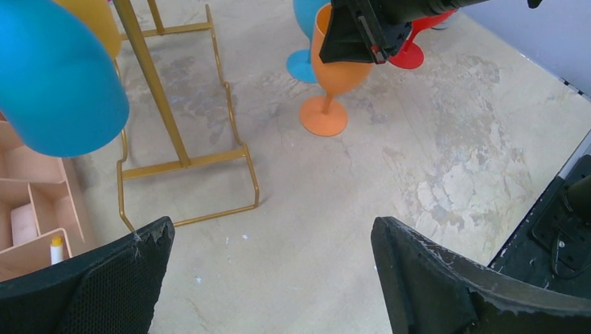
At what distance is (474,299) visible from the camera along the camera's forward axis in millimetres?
75

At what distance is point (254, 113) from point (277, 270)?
9.05 inches

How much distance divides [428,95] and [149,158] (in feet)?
1.457

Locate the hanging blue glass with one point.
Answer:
(44, 74)

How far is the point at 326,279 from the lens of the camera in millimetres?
409

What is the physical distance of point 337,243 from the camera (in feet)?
1.415

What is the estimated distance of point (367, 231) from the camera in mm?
443

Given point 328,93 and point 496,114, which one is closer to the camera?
point 328,93

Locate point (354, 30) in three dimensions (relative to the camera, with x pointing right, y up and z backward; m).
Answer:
(0.056, 0.131, -0.327)

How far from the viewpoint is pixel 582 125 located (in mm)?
581

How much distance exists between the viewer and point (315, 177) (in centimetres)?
47.3

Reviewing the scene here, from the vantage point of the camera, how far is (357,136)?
513mm

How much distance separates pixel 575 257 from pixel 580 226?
4.9cm

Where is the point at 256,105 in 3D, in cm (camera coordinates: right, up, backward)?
(-5.9, 9.2, -52.0)

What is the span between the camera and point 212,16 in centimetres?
60.4

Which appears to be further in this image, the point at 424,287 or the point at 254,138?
the point at 254,138

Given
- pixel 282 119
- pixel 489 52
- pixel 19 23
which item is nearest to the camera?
pixel 19 23

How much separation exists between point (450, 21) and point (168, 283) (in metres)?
0.679
